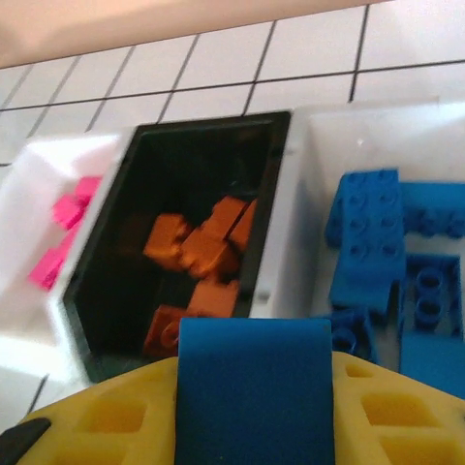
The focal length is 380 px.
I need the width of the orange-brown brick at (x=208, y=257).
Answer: 2.9 cm
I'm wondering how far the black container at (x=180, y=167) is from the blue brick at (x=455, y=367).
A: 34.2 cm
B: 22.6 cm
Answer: B
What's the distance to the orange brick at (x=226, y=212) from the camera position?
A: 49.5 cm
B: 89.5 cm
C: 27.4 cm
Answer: C
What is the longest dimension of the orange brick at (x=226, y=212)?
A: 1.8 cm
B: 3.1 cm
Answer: B
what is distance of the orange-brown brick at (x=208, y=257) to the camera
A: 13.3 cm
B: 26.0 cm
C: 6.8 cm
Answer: B
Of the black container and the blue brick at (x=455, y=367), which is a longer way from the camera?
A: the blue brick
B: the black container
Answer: B
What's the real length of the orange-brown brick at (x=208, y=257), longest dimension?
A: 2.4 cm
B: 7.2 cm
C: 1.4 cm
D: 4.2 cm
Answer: D
